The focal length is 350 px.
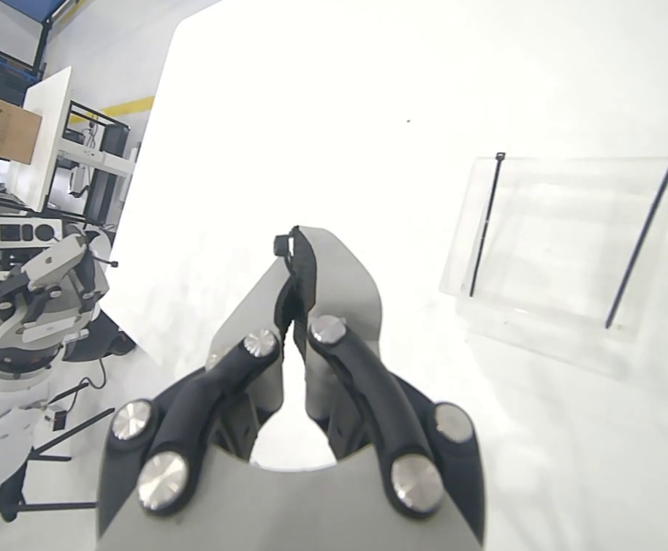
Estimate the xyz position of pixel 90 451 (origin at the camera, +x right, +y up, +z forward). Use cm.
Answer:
(-159.6, -115.6, 206.0)

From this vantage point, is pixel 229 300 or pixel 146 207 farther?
pixel 146 207

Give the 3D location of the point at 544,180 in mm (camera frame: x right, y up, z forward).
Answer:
(142, 66, 235)

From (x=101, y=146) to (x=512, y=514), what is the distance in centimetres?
252.6

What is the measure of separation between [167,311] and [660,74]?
0.541 meters

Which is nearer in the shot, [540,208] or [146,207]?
[540,208]

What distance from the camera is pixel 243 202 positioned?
1.321ft

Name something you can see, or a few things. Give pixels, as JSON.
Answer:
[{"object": "thin black zip tie", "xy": [104, 262]}, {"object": "clear tray", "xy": [566, 239]}]

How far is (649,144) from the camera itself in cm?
20.9

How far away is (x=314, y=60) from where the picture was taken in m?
0.361

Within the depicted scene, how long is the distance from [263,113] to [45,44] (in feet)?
16.830

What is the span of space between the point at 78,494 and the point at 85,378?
74.1cm

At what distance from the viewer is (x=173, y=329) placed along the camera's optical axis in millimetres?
456

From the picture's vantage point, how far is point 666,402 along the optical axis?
197 mm

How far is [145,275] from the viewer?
0.525m

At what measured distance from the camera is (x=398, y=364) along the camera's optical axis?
0.905 feet

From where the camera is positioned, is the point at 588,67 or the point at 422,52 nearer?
the point at 588,67

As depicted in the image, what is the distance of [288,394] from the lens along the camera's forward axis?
12.98 inches
